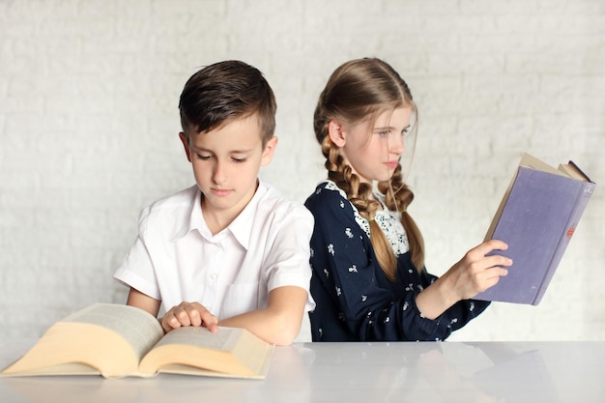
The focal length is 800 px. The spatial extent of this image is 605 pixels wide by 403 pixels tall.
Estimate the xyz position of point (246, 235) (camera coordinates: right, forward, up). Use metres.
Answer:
(-0.12, 1.65, -0.07)

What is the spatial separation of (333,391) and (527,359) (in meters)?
0.38

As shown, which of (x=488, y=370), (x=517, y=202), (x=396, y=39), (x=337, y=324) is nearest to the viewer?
(x=488, y=370)

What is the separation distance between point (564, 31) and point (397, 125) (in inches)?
57.8

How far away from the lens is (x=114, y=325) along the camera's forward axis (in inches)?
45.8

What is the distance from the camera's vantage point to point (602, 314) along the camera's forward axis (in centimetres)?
312

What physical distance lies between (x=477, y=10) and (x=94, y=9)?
1456mm

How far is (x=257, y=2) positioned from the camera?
2.98 m

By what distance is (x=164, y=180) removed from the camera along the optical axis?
9.86 feet

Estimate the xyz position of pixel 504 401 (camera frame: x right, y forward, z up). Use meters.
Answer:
(0.26, 1.02, -0.26)

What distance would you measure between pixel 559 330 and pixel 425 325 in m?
1.64

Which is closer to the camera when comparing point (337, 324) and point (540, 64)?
point (337, 324)

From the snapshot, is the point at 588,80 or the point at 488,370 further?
the point at 588,80

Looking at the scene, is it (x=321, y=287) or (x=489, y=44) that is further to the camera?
(x=489, y=44)

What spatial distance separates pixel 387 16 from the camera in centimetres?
296

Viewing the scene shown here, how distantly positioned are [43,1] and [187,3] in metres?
0.57

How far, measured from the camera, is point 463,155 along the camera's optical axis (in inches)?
119

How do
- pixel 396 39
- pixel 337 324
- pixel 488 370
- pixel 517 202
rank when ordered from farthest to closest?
pixel 396 39 → pixel 337 324 → pixel 517 202 → pixel 488 370

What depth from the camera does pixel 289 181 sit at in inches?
117

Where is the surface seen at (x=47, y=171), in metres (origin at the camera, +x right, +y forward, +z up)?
(-0.99, 3.09, 0.12)

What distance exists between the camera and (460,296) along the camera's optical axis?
162 centimetres

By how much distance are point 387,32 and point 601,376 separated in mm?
2001

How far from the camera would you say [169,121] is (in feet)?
9.90
